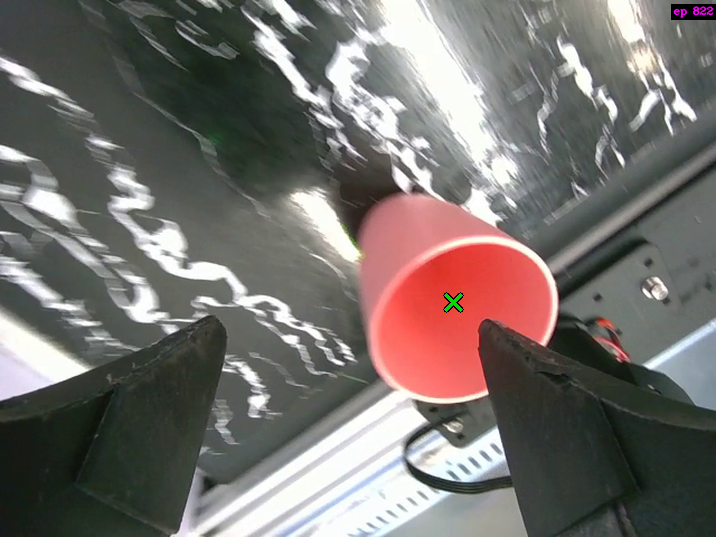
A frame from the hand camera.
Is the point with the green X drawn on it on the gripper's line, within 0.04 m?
No
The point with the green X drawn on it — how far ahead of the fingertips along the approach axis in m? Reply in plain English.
About 0.058 m.
